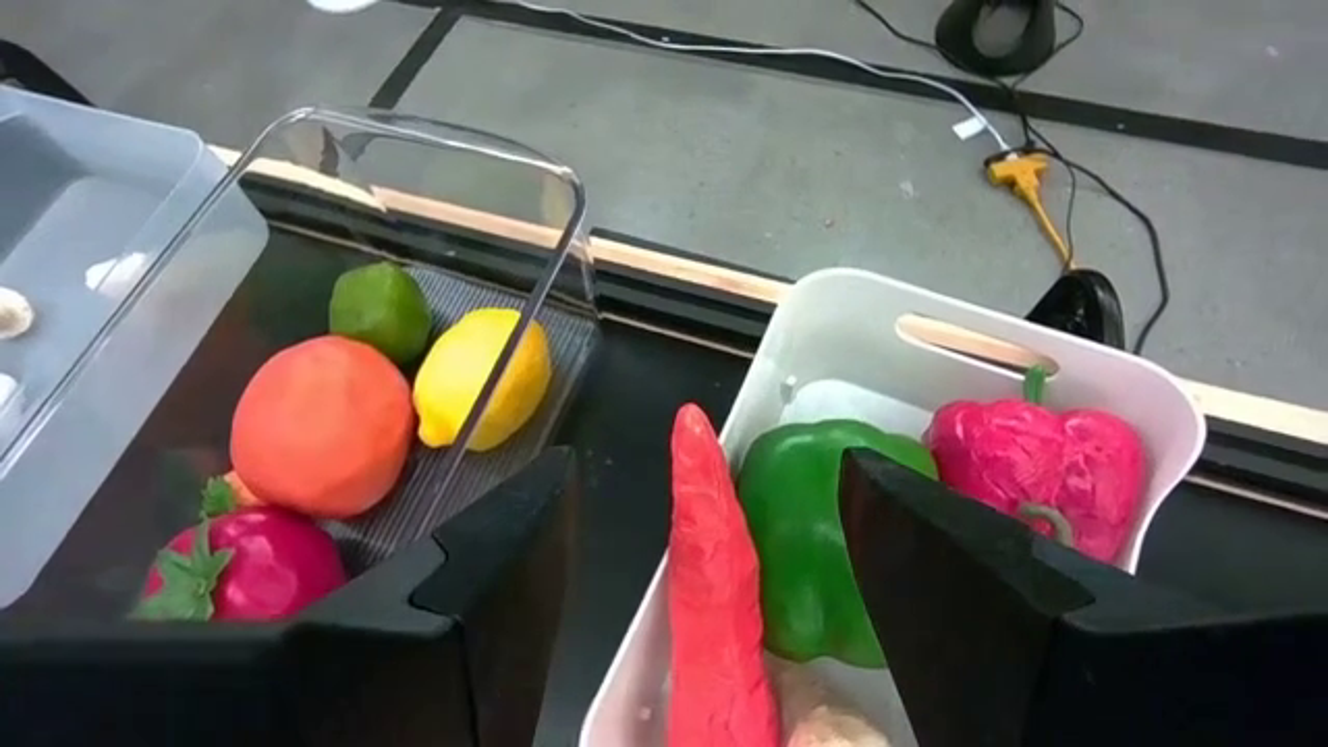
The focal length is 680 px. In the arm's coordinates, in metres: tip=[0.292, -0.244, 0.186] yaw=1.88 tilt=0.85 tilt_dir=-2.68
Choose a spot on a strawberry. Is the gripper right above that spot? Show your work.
Strawberry: at (229, 571)
Spot straight below the gripper: (754, 595)
Gap right in the picture: about -0.189 m
Gap up in the picture: about 0.013 m
Picture right, in the arm's axes = (cos(yaw), sin(yaw)) = (cos(1.88), sin(1.88)) = (-0.304, 0.953)
Picture up, in the arm's axes = (-sin(yaw), cos(yaw)) = (-0.953, -0.304)
Move = gap right * picture right + gap up * picture up = -0.189 * (-0.304, 0.953) + 0.013 * (-0.953, -0.304) = (0.045, -0.184) m
Goal = tip + move = (0.292, -0.244) + (0.045, -0.184) = (0.337, -0.428) m
Length of the move = sqrt(0.045^2 + (-0.184)^2) = 0.189 m
Lined up (within 0.02 m)? 0.189 >= 0.02, so no
